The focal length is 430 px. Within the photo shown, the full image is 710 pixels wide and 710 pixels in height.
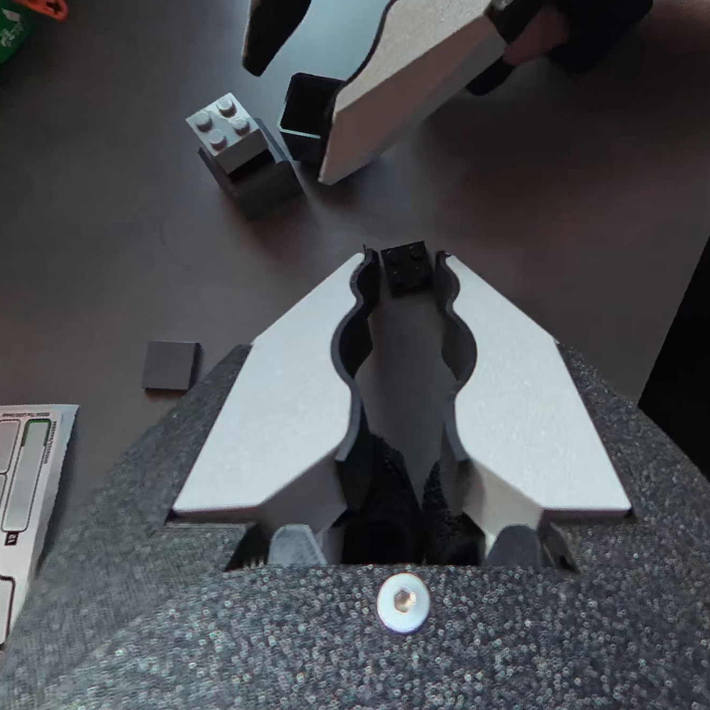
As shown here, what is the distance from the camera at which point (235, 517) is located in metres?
0.069

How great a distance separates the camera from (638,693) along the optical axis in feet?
0.145

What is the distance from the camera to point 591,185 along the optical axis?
14.5 cm

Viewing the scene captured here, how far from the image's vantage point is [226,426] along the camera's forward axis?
8.2 centimetres

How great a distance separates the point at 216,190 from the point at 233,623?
0.480ft

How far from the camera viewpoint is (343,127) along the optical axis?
0.114m

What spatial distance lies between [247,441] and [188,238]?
10.8cm

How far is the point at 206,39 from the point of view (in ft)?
0.556

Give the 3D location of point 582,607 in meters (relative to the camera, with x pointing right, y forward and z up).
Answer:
(0.027, 0.050, -0.029)

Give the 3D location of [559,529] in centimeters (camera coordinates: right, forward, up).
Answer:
(3.0, 6.2, -2.5)

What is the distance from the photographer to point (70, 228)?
165 millimetres

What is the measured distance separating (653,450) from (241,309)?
0.421 feet

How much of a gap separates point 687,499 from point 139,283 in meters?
0.166

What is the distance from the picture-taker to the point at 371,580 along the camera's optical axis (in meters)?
0.055

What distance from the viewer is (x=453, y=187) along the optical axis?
151mm

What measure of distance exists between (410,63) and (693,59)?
0.144 meters

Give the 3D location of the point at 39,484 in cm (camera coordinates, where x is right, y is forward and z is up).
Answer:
(-9.6, 15.4, -3.8)

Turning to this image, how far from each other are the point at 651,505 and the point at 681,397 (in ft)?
0.374
